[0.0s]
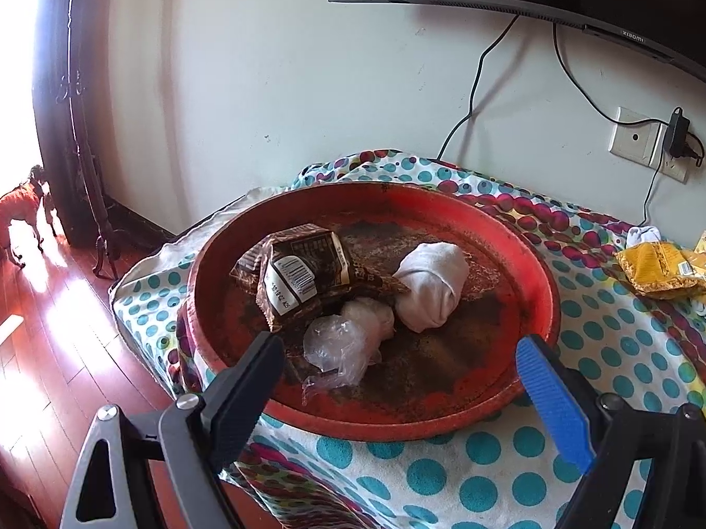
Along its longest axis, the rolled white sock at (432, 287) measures 80 mm.
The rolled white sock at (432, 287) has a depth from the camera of 244 mm.
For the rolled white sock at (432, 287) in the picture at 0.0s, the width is 57 mm.
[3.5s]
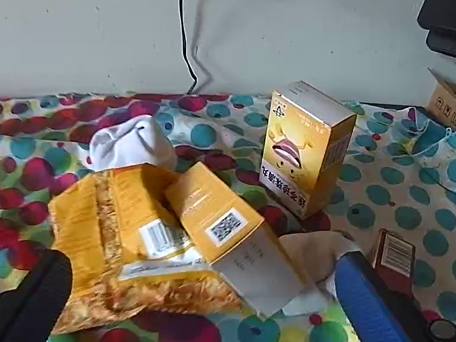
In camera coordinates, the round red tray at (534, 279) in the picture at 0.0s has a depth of 290 mm.
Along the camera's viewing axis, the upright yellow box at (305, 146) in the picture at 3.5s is 226 mm out.
